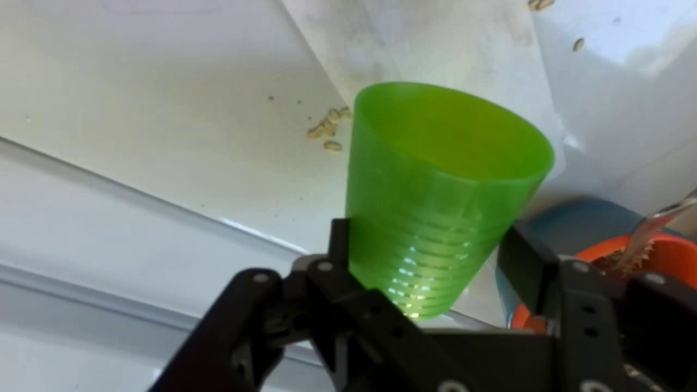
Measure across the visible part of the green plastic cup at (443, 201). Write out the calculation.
Physical size ≈ 6.3 cm
Opposite edges: (352, 137), (498, 240)
Apparent size = √((498 − 352)² + (240 − 137)²) = 179 px
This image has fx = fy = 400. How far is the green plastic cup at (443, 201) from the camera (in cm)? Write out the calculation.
Distance from the camera = focal length × physical size ÷ apparent size = 400 × 6.3 ÷ 179 = 14.1 cm
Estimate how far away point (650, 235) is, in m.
0.217
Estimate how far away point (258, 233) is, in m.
0.256
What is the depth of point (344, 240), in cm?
14.1
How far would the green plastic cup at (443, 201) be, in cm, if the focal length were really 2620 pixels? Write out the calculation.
Distance from the camera = focal length × physical size ÷ apparent size = 2620 × 6.3 ÷ 179 = 92.2 cm
